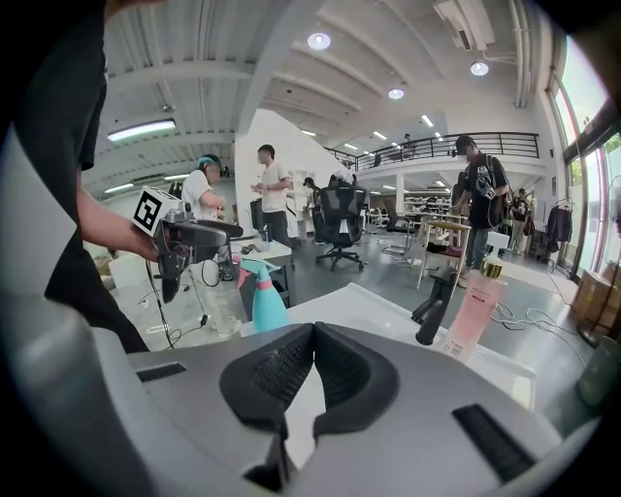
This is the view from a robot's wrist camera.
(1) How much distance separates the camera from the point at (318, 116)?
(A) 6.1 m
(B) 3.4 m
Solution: (A) 6.1 m
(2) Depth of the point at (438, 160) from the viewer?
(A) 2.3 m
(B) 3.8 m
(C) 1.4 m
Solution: (B) 3.8 m
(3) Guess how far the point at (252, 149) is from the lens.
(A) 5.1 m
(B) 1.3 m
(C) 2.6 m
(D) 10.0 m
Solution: (C) 2.6 m
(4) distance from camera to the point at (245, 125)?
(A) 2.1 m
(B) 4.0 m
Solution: (A) 2.1 m
